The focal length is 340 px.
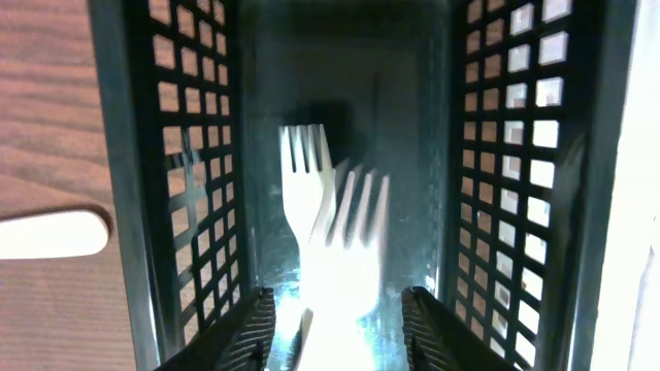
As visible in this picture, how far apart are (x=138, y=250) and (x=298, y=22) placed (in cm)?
11.8

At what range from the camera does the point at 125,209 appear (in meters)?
0.086

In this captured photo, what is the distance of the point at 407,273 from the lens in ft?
0.576

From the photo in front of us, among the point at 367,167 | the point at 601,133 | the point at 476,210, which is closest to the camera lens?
the point at 601,133

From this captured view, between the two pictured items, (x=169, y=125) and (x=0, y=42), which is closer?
(x=169, y=125)

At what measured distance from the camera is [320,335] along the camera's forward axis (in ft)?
0.590

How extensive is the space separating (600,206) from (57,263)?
0.237 m

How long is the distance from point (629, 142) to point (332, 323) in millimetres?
178

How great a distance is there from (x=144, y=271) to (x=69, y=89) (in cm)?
12.5

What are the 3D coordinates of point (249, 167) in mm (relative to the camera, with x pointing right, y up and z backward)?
(-41, 9, -163)

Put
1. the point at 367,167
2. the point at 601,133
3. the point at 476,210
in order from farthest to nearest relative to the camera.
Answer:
the point at 367,167
the point at 476,210
the point at 601,133

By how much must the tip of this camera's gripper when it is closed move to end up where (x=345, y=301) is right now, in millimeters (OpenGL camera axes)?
(8, -27, -81)

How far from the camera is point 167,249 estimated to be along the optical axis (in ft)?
0.315

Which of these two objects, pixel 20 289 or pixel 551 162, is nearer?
pixel 551 162

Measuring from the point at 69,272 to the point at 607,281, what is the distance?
290mm

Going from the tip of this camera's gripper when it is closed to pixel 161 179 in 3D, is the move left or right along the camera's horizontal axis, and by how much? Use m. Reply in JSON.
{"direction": "left", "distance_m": 0.047}

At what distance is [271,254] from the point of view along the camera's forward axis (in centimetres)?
17.1

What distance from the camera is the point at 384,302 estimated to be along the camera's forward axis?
0.178 m

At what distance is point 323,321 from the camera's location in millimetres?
178

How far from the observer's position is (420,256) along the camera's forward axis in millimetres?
174

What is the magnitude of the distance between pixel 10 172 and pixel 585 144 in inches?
9.50

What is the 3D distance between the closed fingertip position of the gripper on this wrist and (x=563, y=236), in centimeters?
7.1

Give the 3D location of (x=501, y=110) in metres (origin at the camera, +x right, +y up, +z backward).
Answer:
(0.063, 0.028, -0.125)

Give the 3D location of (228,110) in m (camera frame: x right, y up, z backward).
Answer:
(-0.046, 0.033, -0.146)

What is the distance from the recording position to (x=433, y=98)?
160 millimetres

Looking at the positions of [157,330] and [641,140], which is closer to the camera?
[157,330]

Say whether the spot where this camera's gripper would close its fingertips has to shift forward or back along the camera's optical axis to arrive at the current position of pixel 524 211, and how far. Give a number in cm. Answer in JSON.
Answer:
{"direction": "forward", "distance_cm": 1.9}
